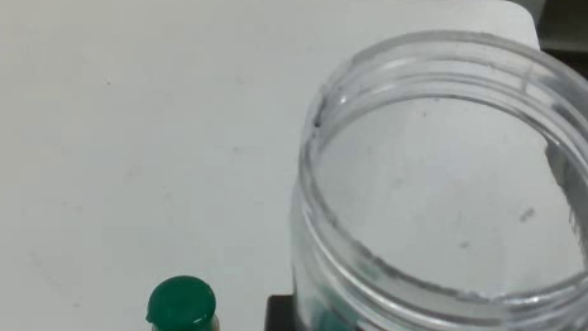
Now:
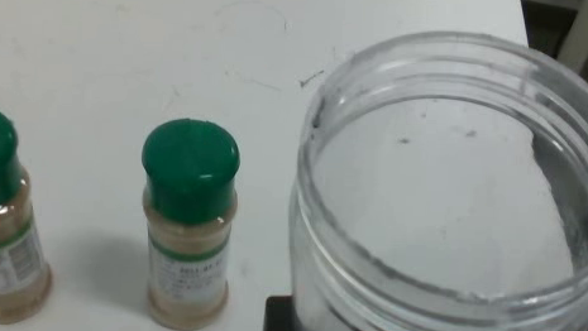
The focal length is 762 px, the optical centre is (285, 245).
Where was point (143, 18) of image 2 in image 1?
[255, 156]
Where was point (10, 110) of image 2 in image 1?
[170, 246]
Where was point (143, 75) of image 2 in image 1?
[262, 205]
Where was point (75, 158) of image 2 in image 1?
[223, 280]
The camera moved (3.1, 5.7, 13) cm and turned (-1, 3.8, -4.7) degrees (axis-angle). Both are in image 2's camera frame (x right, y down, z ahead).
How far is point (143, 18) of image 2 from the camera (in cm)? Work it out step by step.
Same point in image 1: (255, 156)
Lens distortion: small
Without the rotation = (255, 156) rotated by (1, -3.8, 4.7) degrees = (212, 138)
Shift in y = 138 − 18 = 120 px
Pixels from centre = 138 − 245 = -107 px
Depth = (focal length × move down − pixels from centre × move ahead) / shift = (762 × 5.7 − (-107) × 13) / 120 = (4343.4 − (-1391)) / 120 = 5734.4 / 120 = 47.8 cm
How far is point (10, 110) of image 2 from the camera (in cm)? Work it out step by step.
Same point in image 1: (170, 246)
Lens distortion: small
Without the rotation = (170, 246) rotated by (1, -3.8, 4.7) degrees = (119, 221)
Shift in y = 221 − 110 = 111 px
Pixels from centre = 221 − 245 = -24 px
Depth = (focal length × move down − pixels from centre × move ahead) / shift = (762 × 5.7 − (-24) × 13) / 111 = (4343.4 − (-312)) / 111 = 4655.4 / 111 = 41.9 cm
